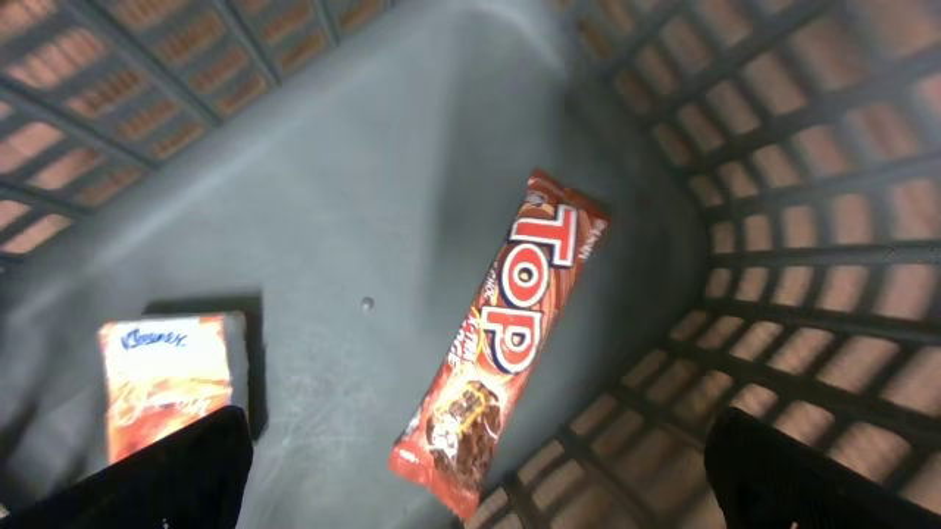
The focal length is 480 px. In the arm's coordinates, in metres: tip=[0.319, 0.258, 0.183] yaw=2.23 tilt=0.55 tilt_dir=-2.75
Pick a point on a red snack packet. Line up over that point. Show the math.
Red snack packet: pixel (443, 450)
Where the gripper would land: (422, 349)
Error right in the image ≈ 0.011 m
Error up in the image ≈ -0.050 m
Image right, in the arm's axes = (cos(yaw), sin(yaw)) = (cos(2.23), sin(2.23)) = (-0.612, 0.790)
Image up, in the arm's axes = (-sin(yaw), cos(yaw)) = (-0.790, -0.612)
Move = error right × image right + error up × image up = 0.011 × (-0.612, 0.790) + (-0.050) × (-0.790, -0.612) = (0.033, 0.039) m
New position = tip + move = (0.319, 0.258) + (0.033, 0.039) = (0.352, 0.297) m
Length of the move = √(0.033² + 0.039²) = 0.051 m
Already lined up (within 0.02 m)? 0.051 ≥ 0.02, so no
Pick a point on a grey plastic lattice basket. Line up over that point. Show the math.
Grey plastic lattice basket: pixel (737, 115)
Where the gripper would land: (422, 349)
Error right in the image ≈ 0.136 m
Error up in the image ≈ 0.111 m
Image right, in the arm's axes = (cos(yaw), sin(yaw)) = (cos(2.23), sin(2.23)) = (-0.612, 0.790)
Image up, in the arm's axes = (-sin(yaw), cos(yaw)) = (-0.790, -0.612)
Move = error right × image right + error up × image up = 0.136 × (-0.612, 0.790) + 0.111 × (-0.790, -0.612) = (-0.171, 0.040) m
New position = tip + move = (0.319, 0.258) + (-0.171, 0.040) = (0.148, 0.298) m
Length of the move = √((-0.171)² + 0.040²) = 0.176 m
Already lined up (within 0.02 m)? 0.176 ≥ 0.02, so no
